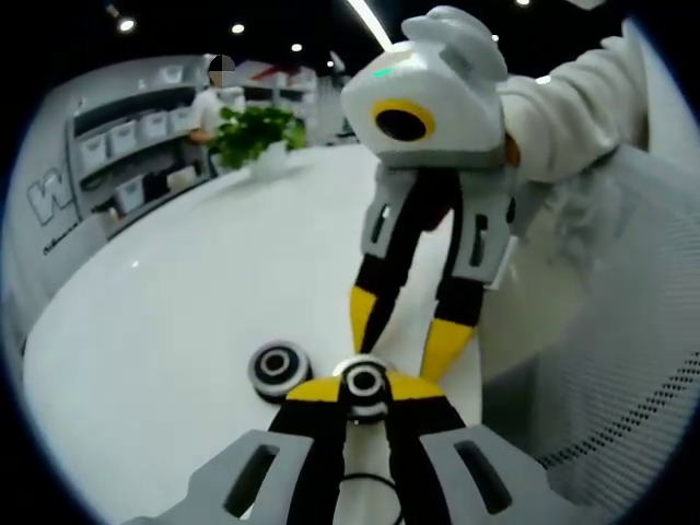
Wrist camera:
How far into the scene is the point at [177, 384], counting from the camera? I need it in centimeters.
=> I'd estimate 13cm.
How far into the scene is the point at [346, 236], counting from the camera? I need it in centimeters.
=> I'd estimate 31cm.
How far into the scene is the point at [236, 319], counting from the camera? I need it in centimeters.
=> I'd estimate 19cm.
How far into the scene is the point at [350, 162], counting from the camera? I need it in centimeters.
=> I'd estimate 85cm.
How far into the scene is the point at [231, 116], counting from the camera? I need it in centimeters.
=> I'd estimate 60cm.
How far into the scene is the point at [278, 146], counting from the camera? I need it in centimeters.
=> I'd estimate 68cm.
